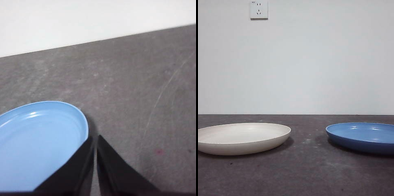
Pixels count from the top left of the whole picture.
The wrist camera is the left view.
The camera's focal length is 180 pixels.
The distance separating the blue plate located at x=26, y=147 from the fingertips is 206 millimeters.
